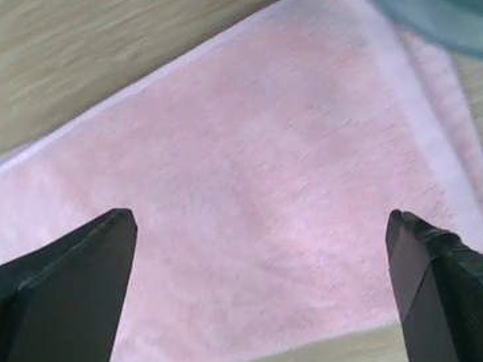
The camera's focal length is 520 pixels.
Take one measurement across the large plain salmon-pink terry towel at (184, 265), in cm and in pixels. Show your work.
Real size ≈ 18.0 cm
Edge pixels: (101, 103), (233, 361)
Size in pixels = √((233 − 101)² + (361 − 103)²) = 290 px
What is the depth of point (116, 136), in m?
0.30
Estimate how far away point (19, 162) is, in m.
0.32
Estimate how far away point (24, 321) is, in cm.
8.3
